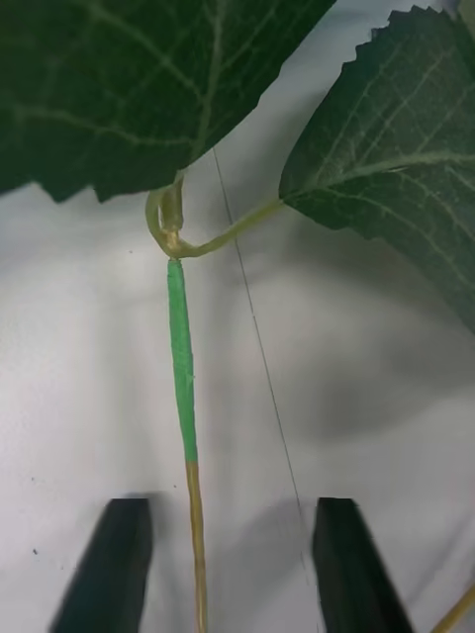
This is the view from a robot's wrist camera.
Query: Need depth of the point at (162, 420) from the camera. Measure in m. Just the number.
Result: 0.103
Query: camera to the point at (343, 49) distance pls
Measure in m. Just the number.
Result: 0.097
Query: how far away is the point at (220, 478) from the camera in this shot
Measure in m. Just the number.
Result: 0.107
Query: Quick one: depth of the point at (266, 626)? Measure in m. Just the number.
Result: 0.114
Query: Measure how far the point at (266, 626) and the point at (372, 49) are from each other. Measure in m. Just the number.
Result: 0.150
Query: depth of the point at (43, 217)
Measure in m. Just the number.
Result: 0.094
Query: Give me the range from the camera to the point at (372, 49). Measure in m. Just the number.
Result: 0.074
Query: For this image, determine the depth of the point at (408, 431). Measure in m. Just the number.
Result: 0.112
